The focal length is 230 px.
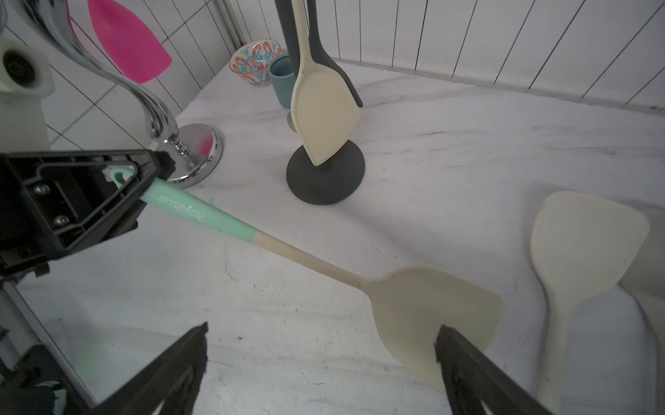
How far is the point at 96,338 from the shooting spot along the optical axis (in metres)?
0.352

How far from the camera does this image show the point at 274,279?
1.126ft

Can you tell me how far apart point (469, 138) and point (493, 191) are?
9.8 centimetres

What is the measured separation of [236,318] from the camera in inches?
12.89

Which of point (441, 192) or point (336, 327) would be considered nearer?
point (336, 327)

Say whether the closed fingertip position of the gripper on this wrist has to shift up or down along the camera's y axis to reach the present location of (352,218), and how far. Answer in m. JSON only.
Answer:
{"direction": "up", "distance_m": 0.034}

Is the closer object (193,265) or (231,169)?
(193,265)

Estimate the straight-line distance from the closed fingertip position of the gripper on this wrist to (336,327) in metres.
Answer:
0.225

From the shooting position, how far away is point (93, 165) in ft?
0.484

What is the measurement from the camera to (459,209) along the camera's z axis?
336mm

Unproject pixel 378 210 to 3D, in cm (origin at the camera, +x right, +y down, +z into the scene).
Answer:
(8.6, 0.4, 36.0)

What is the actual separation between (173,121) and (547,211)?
1.909 ft

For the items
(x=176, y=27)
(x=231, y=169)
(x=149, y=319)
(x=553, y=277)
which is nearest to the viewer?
(x=553, y=277)

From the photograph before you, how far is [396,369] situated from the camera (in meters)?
0.268

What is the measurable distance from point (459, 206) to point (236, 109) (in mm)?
494

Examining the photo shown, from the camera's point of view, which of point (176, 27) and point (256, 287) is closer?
point (256, 287)

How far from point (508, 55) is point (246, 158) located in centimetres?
51.1

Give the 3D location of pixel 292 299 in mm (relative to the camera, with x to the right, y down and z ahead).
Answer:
(-43, 120, 326)

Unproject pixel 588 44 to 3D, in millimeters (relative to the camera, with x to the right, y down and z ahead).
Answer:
(405, -232, 353)

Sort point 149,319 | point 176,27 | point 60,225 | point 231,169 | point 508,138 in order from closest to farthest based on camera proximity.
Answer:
point 60,225 < point 149,319 < point 508,138 < point 231,169 < point 176,27

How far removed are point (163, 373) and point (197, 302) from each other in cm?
32.4

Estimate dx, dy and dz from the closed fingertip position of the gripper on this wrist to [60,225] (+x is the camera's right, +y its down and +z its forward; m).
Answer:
(-0.164, -0.040, 0.049)

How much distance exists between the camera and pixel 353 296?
0.312 meters

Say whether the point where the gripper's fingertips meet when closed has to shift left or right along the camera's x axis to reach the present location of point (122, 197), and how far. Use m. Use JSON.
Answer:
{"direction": "left", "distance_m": 0.131}

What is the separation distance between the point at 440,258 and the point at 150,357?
1.379 ft

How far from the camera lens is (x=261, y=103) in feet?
1.740

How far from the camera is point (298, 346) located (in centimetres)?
29.8
